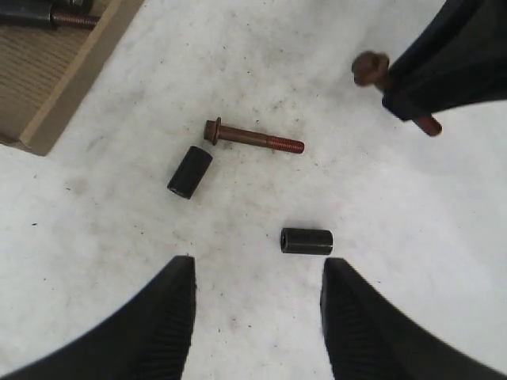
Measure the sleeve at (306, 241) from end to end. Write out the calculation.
True size ≈ 3.5 cm
Edges: (280, 240), (331, 242)
Size in the image = √((331 - 280)² + (242 - 240)²) = 51 px
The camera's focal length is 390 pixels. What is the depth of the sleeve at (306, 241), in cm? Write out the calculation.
Depth = focal length · true size / size in the image = 390 · 3.5 / 51 = 26.8 cm
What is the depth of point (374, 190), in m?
0.30
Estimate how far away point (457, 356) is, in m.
0.07
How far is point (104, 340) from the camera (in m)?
0.07
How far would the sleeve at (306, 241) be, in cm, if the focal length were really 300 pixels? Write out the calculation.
Depth = focal length · true size / size in the image = 300 · 3.5 / 51 = 20.6 cm
